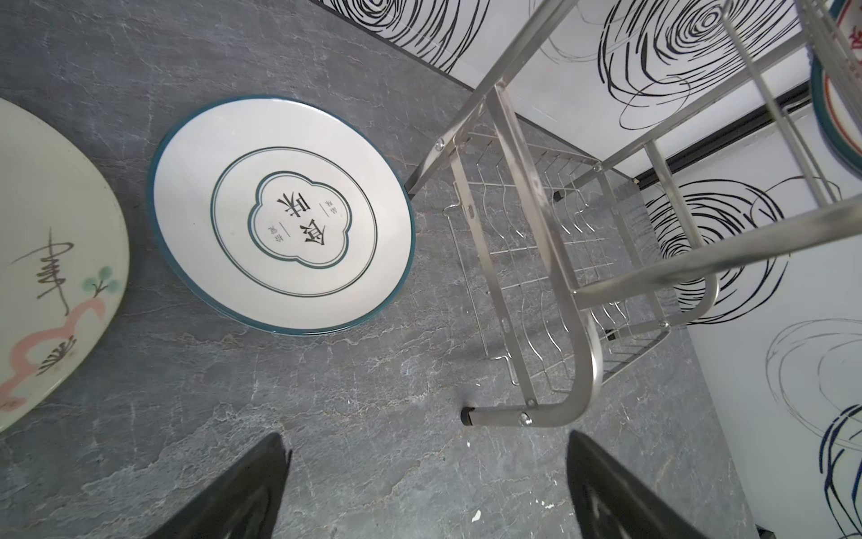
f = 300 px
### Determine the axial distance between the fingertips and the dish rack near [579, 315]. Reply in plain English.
The along-axis distance from the fingertips to the dish rack works out to 90 millimetres.

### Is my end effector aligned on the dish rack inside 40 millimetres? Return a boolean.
False

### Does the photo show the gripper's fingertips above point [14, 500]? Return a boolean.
True.

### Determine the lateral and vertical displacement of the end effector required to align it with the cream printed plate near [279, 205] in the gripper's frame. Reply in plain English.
In the end effector's frame, pointing the fingers straight at the cream printed plate near [279, 205] calls for a shift of 123 millimetres to the left and 21 millimetres up.

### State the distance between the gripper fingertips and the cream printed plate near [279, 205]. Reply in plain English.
The cream printed plate near [279, 205] lies roughly 229 millimetres from the fingertips.

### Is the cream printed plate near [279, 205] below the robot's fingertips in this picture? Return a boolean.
False.

